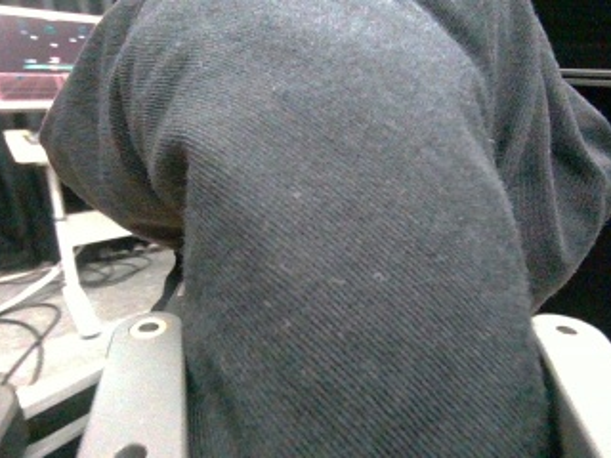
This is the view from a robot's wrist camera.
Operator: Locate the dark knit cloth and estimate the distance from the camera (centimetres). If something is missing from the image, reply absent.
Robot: (338, 218), 6 cm
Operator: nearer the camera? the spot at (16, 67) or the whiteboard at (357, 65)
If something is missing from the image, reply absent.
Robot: absent
